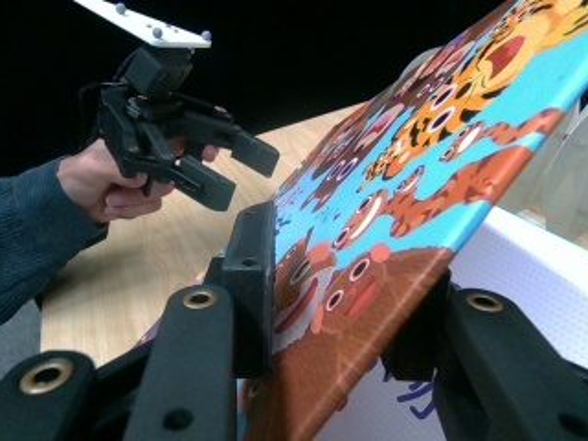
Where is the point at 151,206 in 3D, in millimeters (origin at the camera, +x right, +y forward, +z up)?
(-123, 340, 12)

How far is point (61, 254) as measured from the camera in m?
0.337

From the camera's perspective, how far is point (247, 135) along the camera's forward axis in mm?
328

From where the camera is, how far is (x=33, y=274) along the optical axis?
1.102 feet

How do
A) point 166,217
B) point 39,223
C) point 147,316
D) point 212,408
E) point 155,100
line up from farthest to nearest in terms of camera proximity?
point 166,217, point 147,316, point 39,223, point 155,100, point 212,408

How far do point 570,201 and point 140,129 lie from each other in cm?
36.8

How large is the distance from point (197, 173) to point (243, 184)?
26.4 cm

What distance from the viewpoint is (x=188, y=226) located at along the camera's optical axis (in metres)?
0.456

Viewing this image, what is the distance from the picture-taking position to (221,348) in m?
0.062

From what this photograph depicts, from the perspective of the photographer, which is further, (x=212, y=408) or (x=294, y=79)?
(x=294, y=79)

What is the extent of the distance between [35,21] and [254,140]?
0.632 meters

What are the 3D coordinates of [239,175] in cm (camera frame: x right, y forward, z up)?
(-7.3, 53.6, 6.1)

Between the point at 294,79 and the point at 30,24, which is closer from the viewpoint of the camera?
the point at 30,24

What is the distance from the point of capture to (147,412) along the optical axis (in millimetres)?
49

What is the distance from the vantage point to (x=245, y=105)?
0.923 metres

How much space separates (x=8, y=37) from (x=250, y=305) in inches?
33.51

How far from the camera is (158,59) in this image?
26.2cm
